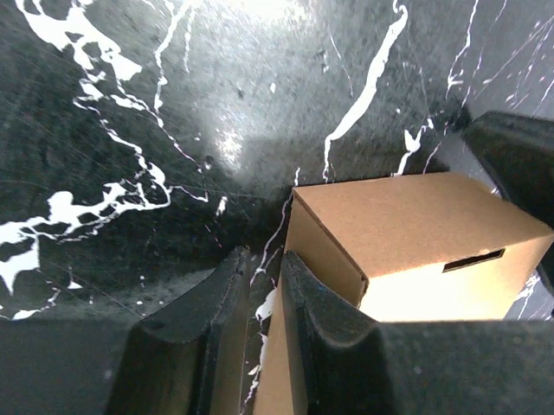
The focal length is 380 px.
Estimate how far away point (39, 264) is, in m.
0.117
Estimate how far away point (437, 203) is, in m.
0.149
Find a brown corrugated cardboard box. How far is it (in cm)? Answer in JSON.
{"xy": [426, 250], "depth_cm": 12.3}
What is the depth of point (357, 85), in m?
0.131
